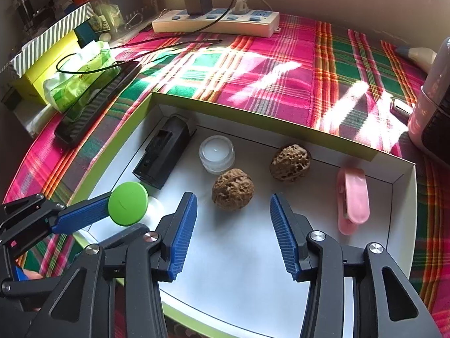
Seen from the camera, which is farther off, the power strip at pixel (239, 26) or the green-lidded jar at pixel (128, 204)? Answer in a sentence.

In this photo, of the power strip at pixel (239, 26) and the green-lidded jar at pixel (128, 204), the more distant one is the power strip.

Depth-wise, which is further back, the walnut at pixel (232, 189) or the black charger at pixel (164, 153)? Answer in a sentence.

From the camera's viewpoint, the farther of the walnut at pixel (232, 189) and the black charger at pixel (164, 153) is the black charger.

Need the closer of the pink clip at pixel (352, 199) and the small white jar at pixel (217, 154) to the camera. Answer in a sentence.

Checking the pink clip at pixel (352, 199) against the small white jar at pixel (217, 154), the one with less depth is the pink clip.

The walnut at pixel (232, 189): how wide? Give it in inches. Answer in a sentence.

The walnut at pixel (232, 189) is approximately 1.1 in in width.

